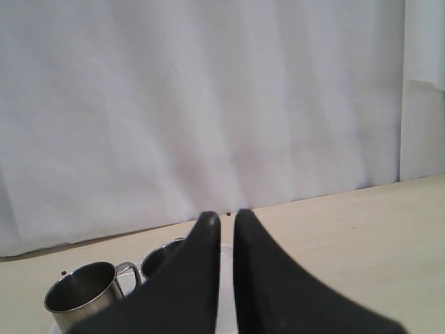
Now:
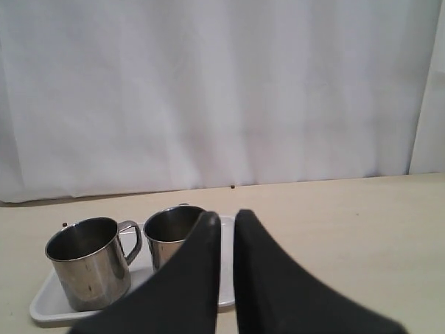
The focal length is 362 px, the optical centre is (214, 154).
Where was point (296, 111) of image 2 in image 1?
[281, 133]
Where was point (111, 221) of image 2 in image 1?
[108, 265]
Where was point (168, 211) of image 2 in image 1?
[164, 247]
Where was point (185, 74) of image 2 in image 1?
[168, 109]
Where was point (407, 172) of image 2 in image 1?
[398, 180]
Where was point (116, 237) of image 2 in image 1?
[114, 280]
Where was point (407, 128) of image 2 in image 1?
[391, 137]
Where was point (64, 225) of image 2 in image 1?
[63, 273]
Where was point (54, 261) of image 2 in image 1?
[53, 313]
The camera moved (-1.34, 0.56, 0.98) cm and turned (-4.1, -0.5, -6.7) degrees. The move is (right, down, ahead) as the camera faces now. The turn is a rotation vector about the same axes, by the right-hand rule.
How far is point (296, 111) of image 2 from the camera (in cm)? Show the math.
Same point in image 1: (281, 133)
Lens distortion: small
Without the rotation = (281, 133) rotated by (4.1, 0.5, 6.7) degrees = (288, 115)
Shift in x = 288 - 296 = -8 px, too small to triangulate
Estimated depth ≈ 70.1 cm
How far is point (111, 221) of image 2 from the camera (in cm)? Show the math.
Same point in image 1: (108, 265)
Lens distortion: small
Without the rotation = (108, 265) rotated by (4.1, 0.5, 6.7) degrees = (103, 224)
Shift in x = 103 - 111 = -8 px, too small to triangulate
Estimated depth ≈ 47.9 cm
